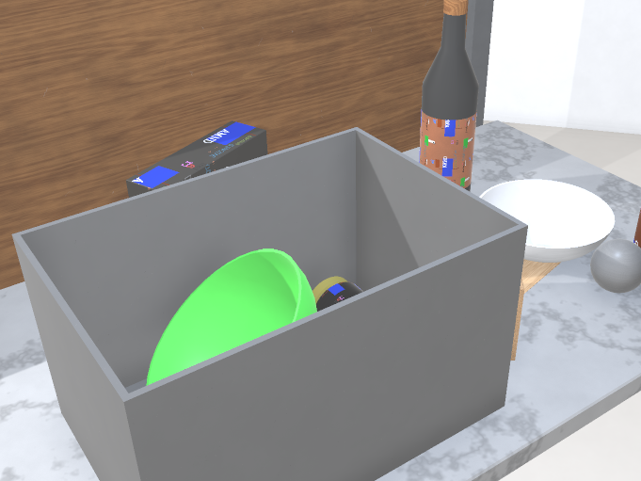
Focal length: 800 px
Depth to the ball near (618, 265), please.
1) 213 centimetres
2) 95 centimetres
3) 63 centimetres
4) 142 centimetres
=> 2
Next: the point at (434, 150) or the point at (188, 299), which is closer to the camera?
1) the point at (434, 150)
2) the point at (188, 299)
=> 2
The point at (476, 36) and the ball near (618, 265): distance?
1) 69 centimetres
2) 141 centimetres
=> 2
